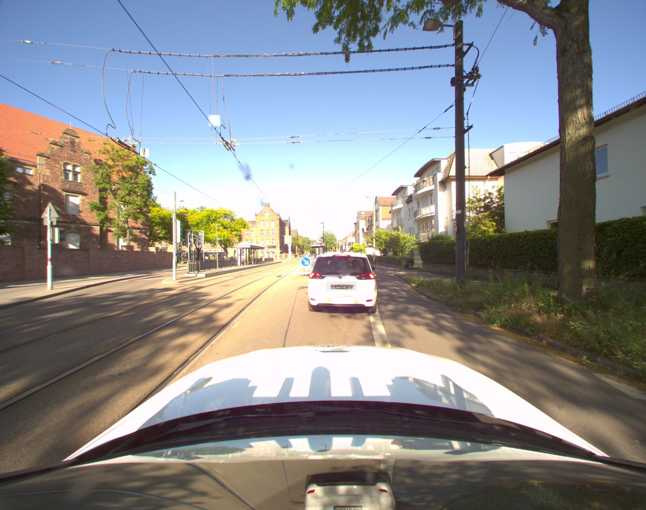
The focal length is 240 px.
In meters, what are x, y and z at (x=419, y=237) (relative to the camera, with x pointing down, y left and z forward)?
(-1.81, -10.48, 27.49)

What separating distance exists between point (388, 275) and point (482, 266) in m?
6.80

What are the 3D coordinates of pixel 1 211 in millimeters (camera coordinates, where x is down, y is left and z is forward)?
(-2682, 20897, 15485)

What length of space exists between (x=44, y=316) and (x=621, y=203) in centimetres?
2132

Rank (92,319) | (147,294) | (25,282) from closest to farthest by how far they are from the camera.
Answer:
(92,319) < (147,294) < (25,282)

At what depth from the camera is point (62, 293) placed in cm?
1081

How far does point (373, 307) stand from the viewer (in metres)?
6.26

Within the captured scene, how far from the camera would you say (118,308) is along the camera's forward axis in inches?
297

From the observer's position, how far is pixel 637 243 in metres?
6.24

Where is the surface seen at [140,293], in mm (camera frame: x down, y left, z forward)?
(1729, 8224, 10605)

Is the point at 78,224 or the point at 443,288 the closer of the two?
the point at 443,288

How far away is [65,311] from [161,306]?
8.35 ft

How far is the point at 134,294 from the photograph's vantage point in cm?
1019

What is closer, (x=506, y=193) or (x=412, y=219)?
(x=506, y=193)

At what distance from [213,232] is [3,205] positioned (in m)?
36.2

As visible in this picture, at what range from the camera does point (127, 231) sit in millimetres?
31937

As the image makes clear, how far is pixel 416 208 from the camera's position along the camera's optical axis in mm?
30263

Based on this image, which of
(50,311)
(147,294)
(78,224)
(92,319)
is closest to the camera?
(92,319)

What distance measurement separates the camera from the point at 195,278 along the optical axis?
16.3m

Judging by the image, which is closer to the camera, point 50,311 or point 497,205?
point 50,311

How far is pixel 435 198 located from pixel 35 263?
3249cm

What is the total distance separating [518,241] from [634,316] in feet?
23.0

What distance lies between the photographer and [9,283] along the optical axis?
13806 mm
